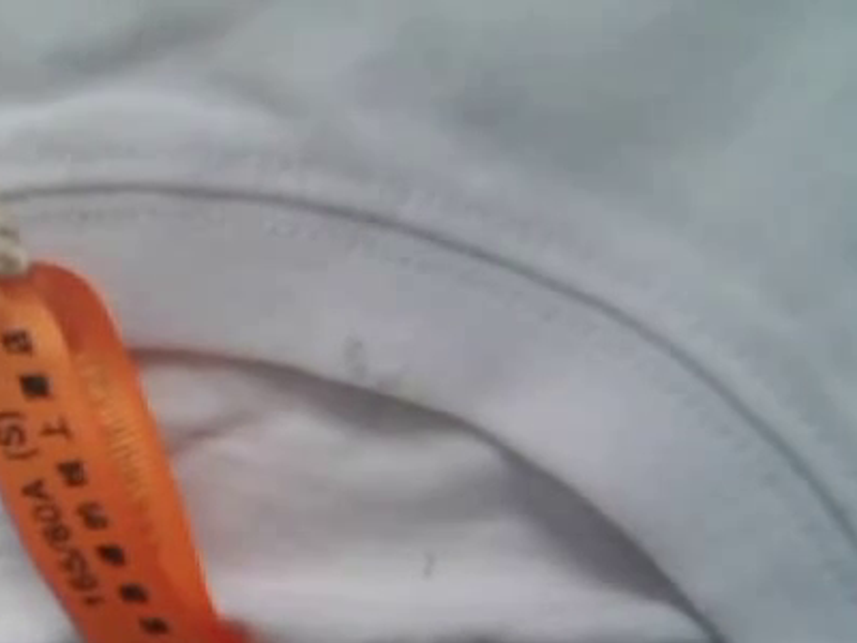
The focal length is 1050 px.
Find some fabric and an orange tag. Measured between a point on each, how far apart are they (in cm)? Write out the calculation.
Fabric: at (547, 320), depth ≈ 10.0 cm
Orange tag: at (43, 374), depth ≈ 9.7 cm
Gap across the image ≈ 4.7 cm
Depth gap = 10.0 − 9.7 = 0.3 cm
Total distance = √(gap across the image² + depth gap²) = √(4.7² + 0.3²) = 4.7 cm
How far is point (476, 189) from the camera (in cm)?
9.8
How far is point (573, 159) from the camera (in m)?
0.10
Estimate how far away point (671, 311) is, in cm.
9.9
